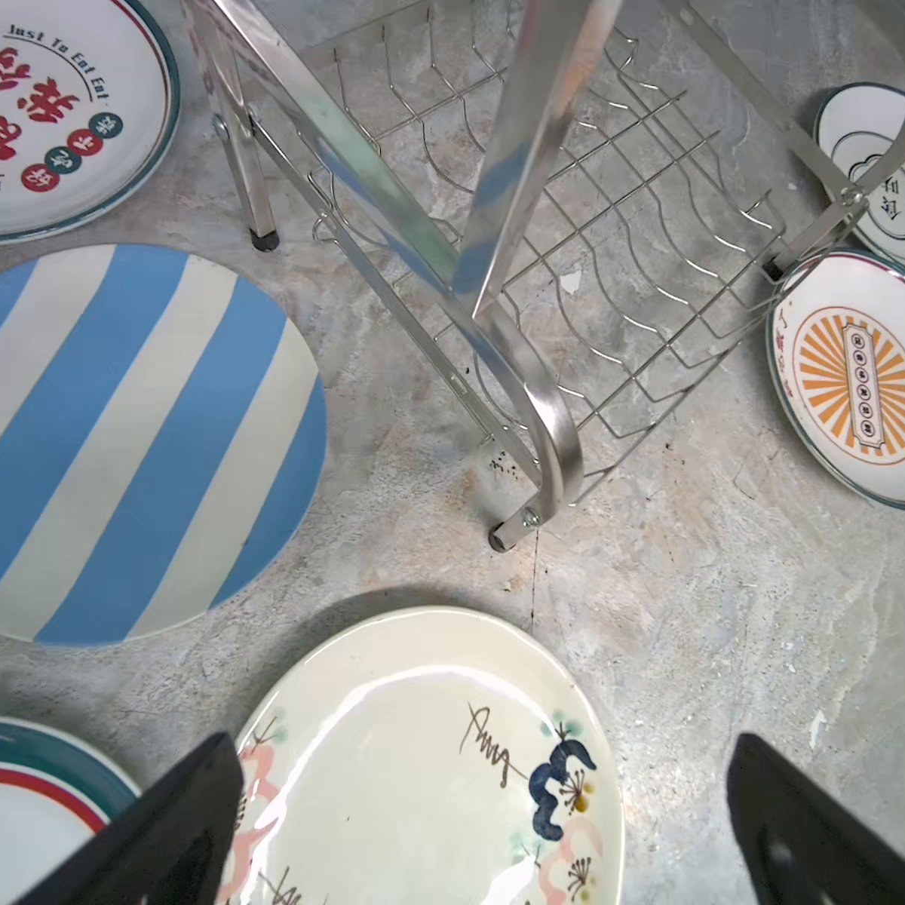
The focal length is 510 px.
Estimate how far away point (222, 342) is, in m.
0.289
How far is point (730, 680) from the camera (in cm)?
31.3
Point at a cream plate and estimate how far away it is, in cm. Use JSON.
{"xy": [425, 752], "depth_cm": 26.1}
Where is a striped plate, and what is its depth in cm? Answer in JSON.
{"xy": [103, 422], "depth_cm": 26.6}
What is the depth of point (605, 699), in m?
0.294
